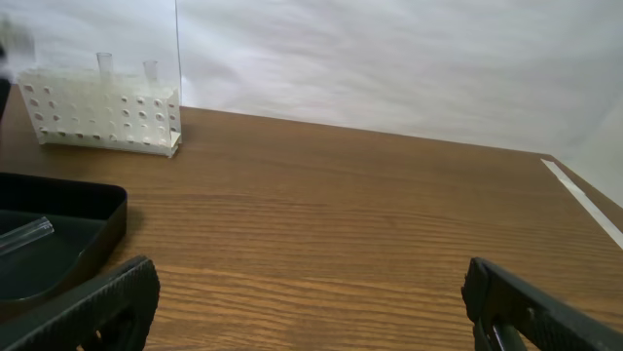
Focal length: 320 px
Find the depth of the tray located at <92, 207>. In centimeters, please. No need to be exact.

32 centimeters

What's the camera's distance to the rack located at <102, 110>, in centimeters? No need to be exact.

41 centimeters

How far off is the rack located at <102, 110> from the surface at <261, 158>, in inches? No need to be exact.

9 inches

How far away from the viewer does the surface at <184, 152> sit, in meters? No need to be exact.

0.47 meters

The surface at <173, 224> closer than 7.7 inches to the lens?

no

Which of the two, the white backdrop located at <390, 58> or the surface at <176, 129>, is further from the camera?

the white backdrop located at <390, 58>

